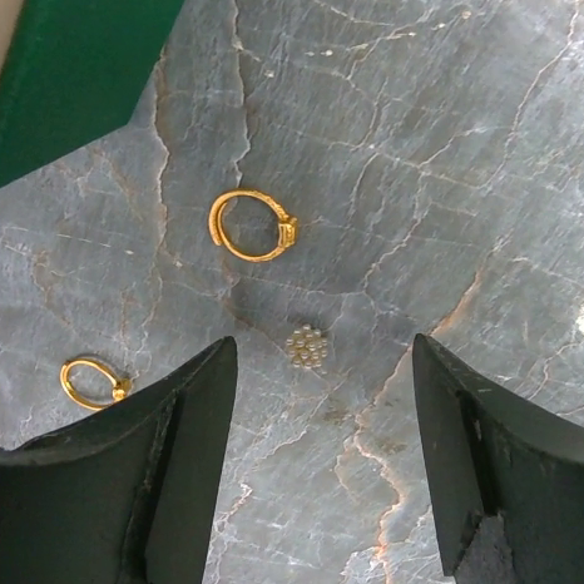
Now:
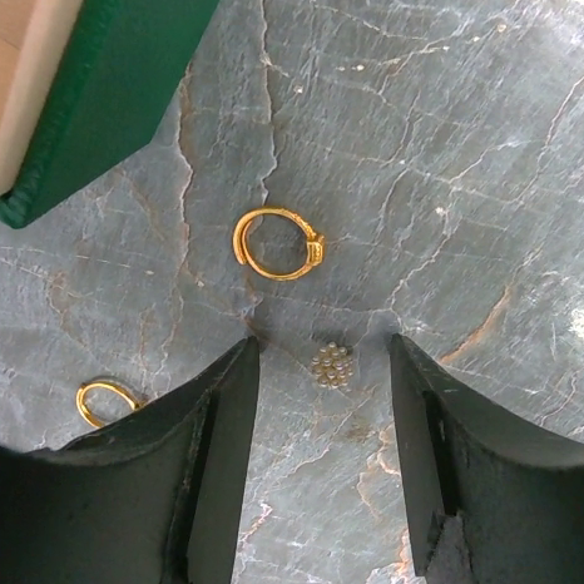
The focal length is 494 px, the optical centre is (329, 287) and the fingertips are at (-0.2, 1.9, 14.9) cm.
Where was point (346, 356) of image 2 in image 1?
[320, 338]
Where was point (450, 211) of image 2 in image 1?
[420, 195]
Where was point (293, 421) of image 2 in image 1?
[271, 402]
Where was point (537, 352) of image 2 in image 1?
[508, 338]
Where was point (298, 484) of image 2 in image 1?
[277, 465]
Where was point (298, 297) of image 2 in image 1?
[273, 279]
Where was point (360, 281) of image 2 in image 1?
[333, 264]
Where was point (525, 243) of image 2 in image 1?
[495, 229]
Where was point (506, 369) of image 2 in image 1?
[479, 354]
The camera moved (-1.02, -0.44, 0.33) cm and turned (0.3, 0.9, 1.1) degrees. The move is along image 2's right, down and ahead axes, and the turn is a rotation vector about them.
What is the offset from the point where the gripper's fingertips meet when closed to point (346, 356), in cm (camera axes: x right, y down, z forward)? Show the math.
Match in image 1: (320, 338)
Lens distortion: small
With the camera's turn undone = (320, 338) rotated by (-0.3, -0.9, -1.1) degrees = (313, 341)
Shift in x = 313 − 346 = -33 px
Pixels from centre = 313 − 329 = -16 px
Depth = (focal length × move right − pixels from centre × move ahead) / shift = (494 × (-1.02) − (-16) × 0.33) / (-33) = (-503.88 − (-5.28)) / (-33) = -498.6 / (-33) = 15.1 cm
Right of the camera = (x − centre x) × depth / focal length = (346 − 329) × 15.1 / 494 = 0.5 cm
Down from the camera = (y − centre y) × depth / focal length = (356 − 287) × 15.1 / 494 = 2.1 cm
Offset = (right, down, depth) − fingertips = (0.5, 2.1, 15.1) − (-0.2, 1.9, 14.9) = (0.7, 0.2, 0.2) cm
Between the fingers? yes
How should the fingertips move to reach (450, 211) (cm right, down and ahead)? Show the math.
Match in image 1: (420, 195)
Lens distortion: small
With the camera's turn undone = (420, 195) rotated by (-0.3, -0.9, -1.1) degrees = (410, 196)
Shift in x = 410 − 450 = -40 px
Pixels from centre = 410 − 329 = 81 px
Depth = (focal length × move right − pixels from centre × move ahead) / shift = (494 × (-1.02) − 81 × 0.33) / (-40) = (-503.88 − 26.73) / (-40) = -530.61 / (-40) = 13.3 cm
Right of the camera = (x − centre x) × depth / focal length = (450 − 329) × 13.3 / 494 = 3.3 cm
Down from the camera = (y − centre y) × depth / focal length = (211 − 287) × 13.3 / 494 = -2.0 cm
Offset = (right, down, depth) − fingertips = (3.3, -2.0, 13.3) − (-0.2, 1.9, 14.9) = (3.5, -3.9, -1.6) cm
Between the fingers? no
